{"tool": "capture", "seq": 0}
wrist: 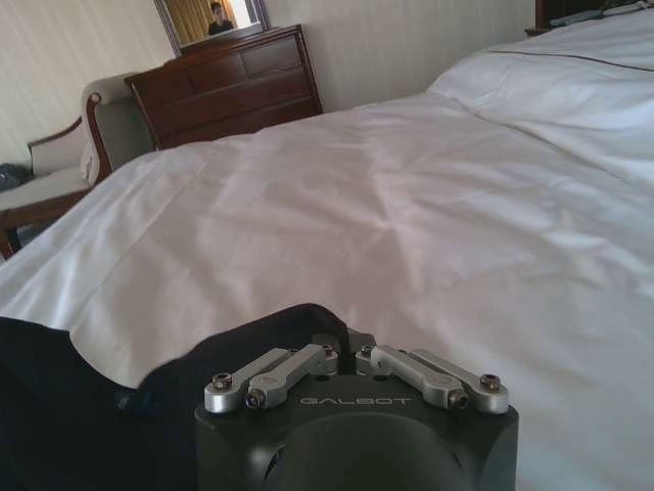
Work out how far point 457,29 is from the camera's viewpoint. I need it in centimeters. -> 274.2 centimeters
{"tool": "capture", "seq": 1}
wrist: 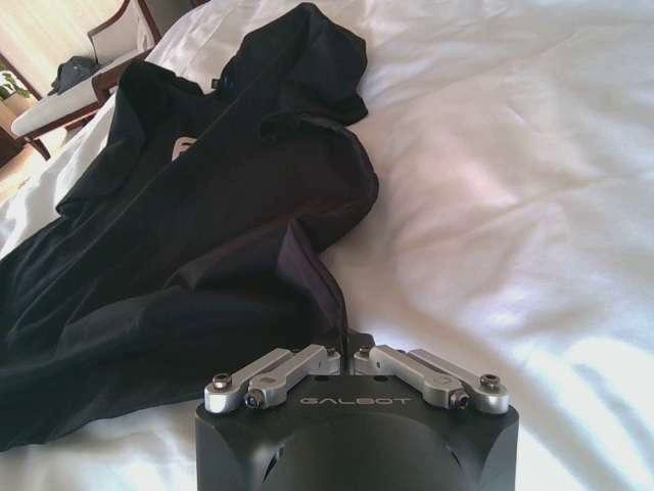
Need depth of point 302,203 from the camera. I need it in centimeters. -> 35.1 centimeters
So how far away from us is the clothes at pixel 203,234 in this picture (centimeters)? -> 37.3 centimeters
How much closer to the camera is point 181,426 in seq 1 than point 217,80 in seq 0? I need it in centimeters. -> 224.6 centimeters
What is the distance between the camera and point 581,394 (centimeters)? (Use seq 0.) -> 24.2 centimeters
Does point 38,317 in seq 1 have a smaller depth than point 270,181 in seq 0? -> yes
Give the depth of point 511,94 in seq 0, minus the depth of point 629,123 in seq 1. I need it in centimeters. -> 51.7 centimeters
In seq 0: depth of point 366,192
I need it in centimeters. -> 58.2 centimeters
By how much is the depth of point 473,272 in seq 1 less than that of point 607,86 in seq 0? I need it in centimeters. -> 30.7 centimeters
